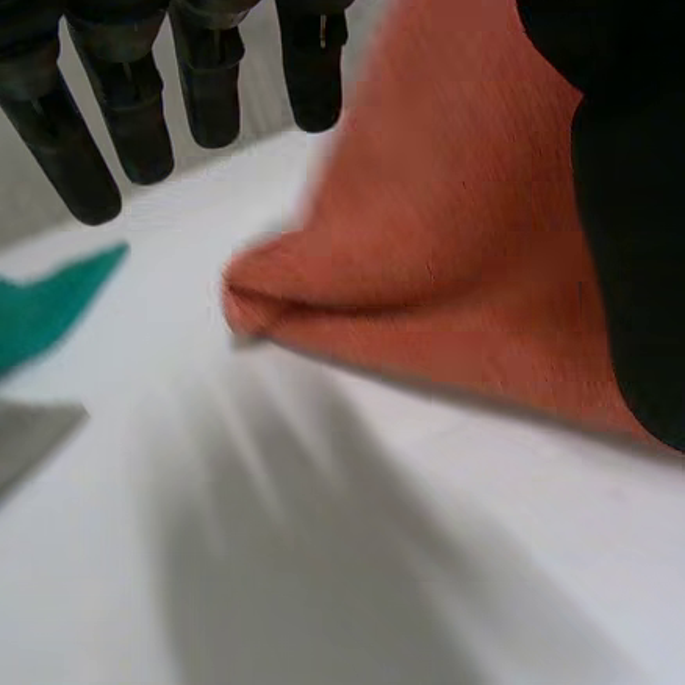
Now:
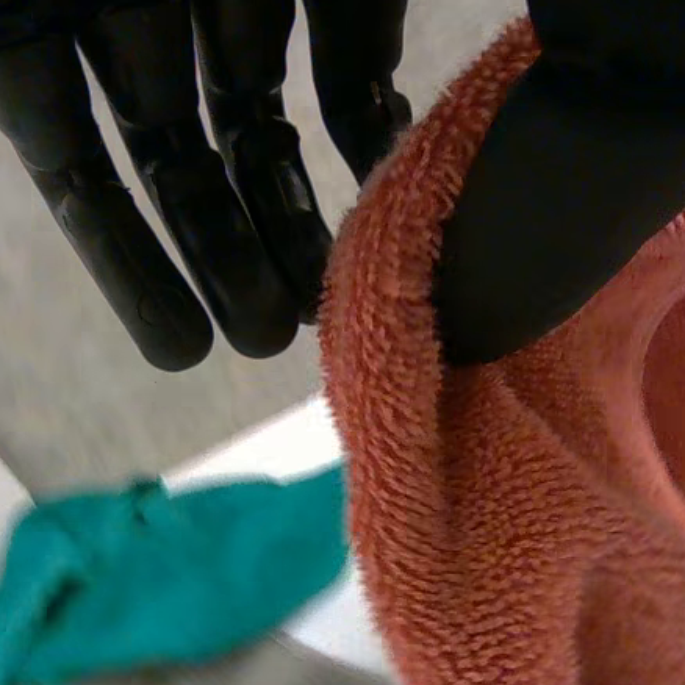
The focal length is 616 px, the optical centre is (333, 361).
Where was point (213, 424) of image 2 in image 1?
out of view
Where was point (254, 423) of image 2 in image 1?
[4, 245]
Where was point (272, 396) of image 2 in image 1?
[27, 216]
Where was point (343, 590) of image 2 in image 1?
[56, 354]
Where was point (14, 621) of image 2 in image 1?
out of view
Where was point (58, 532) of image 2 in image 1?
out of view
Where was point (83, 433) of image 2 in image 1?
out of view
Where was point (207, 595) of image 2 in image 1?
out of view
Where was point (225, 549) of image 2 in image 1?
out of view
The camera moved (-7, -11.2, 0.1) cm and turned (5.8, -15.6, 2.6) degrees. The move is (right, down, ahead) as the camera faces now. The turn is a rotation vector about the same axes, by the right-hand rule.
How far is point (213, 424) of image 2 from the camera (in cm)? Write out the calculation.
Match in image 1: out of view, so can't triangulate
Estimated depth ≈ 70.5 cm
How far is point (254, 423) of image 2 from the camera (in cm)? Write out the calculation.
Match in image 1: (4, 245)
Lens distortion: small
Corrected for the turn = (4, 245) rotated by (-5.8, 15.6, -2.6) degrees = (196, 327)
Disparity in y = 327 - 423 = -96 px
Pixels from centre = 327 - 361 = -34 px
Depth = (focal length × move down - pixels from centre × move ahead) / disparity = (616 × (-11.2) - (-34) × 0.1) / (-96) = (-6899.2 - (-3.4)) / (-96) = -6895.8 / (-96) = 71.8 cm
